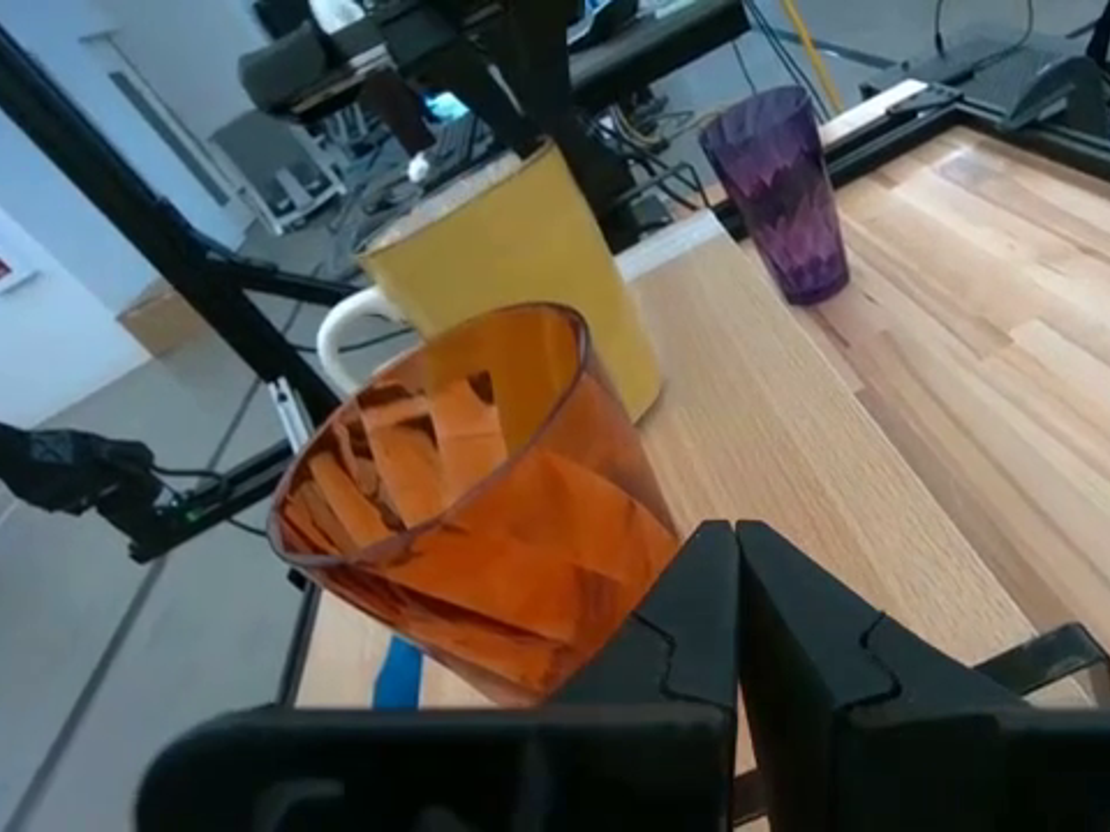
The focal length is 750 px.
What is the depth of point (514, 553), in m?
0.159
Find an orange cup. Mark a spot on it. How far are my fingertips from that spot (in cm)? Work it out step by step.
Where the fingertips would meet: at (743, 549), depth ≈ 10.9 cm
Orange cup: at (482, 500), depth ≈ 14.8 cm
Forward = object depth - fingertip depth = 14.8 - 10.9 = 3.9 cm
Right of the fingertips ≈ -4.8 cm
Down from the fingertips ≈ -0.3 cm
Straight-line distance = √(forward² + right² + down²) = √(3.9² + (-4.8)² + (-0.3)²) = 6.2 cm
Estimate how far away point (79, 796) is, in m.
2.034
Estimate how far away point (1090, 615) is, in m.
0.344
